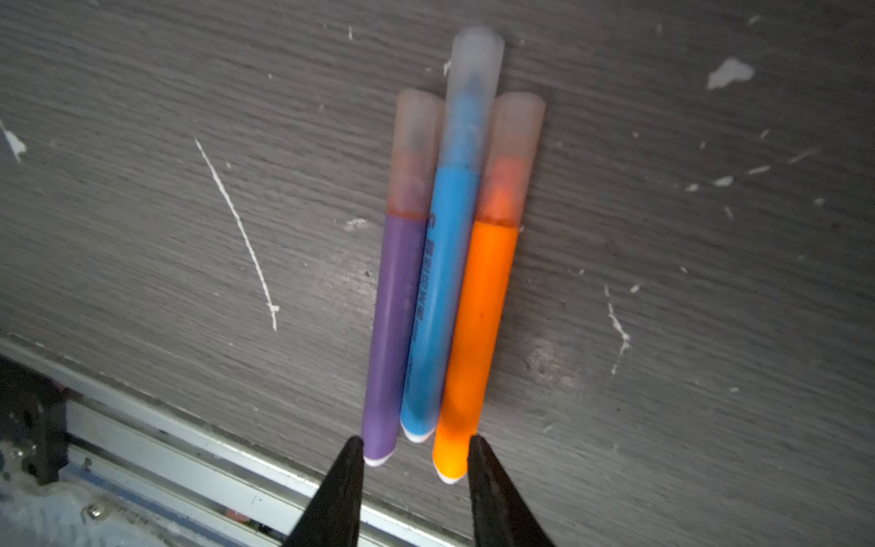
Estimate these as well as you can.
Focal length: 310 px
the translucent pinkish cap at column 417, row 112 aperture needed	0.015 m
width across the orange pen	0.014 m
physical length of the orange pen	0.129 m
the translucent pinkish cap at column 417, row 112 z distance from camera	0.093 m
